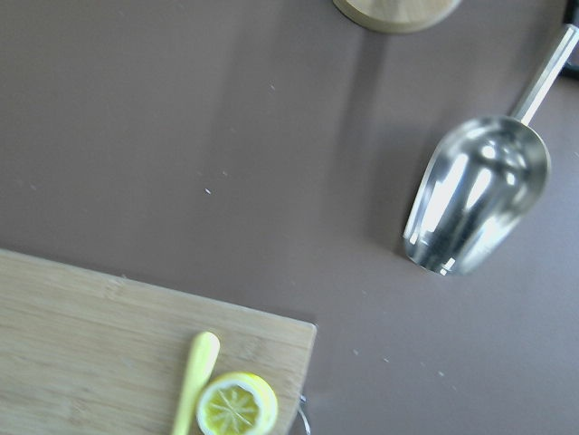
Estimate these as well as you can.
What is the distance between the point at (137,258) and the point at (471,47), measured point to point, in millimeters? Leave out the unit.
382
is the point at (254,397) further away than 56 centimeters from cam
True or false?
False.
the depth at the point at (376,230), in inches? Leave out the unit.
15.6
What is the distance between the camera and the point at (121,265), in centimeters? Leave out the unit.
39.4
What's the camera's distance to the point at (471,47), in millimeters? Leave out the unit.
410
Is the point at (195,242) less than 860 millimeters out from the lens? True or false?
True.
